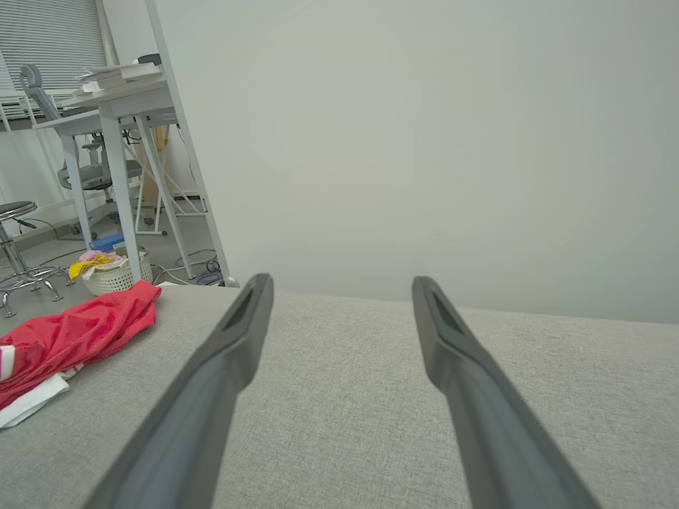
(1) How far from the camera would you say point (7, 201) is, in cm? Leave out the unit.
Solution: 243.9
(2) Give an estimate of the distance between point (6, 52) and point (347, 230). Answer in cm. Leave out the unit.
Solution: 327.8
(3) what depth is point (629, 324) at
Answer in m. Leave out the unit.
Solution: 0.373
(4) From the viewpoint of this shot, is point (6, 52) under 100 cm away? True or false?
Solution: false
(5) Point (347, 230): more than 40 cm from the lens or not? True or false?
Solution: true
